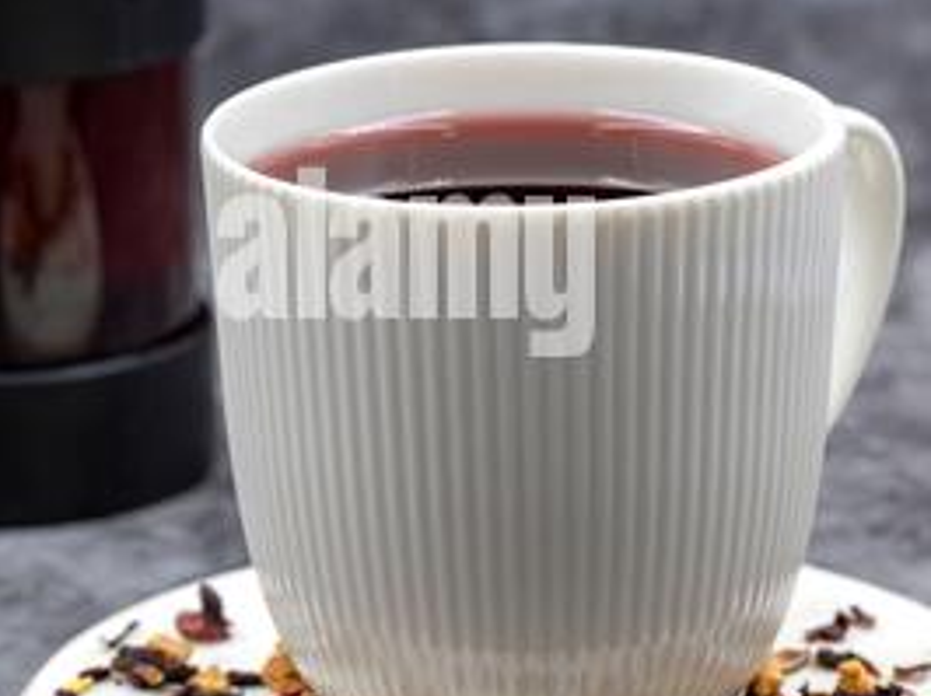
The camera depth at the mug handle at [866, 246] is 95.5 cm.
At full length, the dark red tea liquid at [519, 155] measures close to 7.6 cm.
The longest side of the mug rim at [516, 50] is approximately 8.9 cm.
